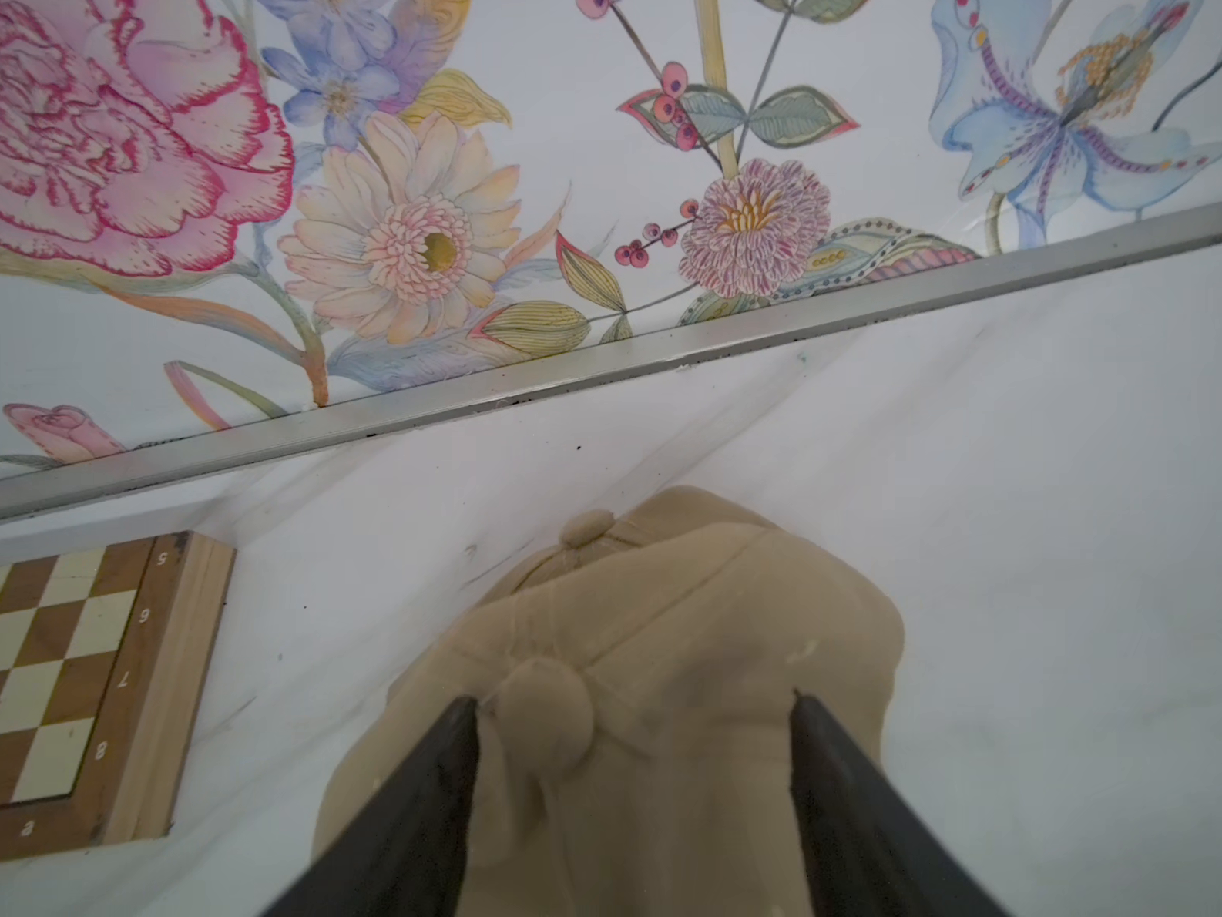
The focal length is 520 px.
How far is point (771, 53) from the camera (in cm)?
23.3
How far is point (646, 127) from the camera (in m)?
0.247
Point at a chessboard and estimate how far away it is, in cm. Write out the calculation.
Pixel: (60, 649)
Edge pixels: (47, 557), (91, 846)
Size in pixels = √((91 - 47)² + (846 - 557)²) = 292 px
Actual size ≈ 13.0 cm
Distance = focal length · actual size / size in pixels = 520 · 13.0 / 292 = 23.2 cm
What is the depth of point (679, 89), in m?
0.237
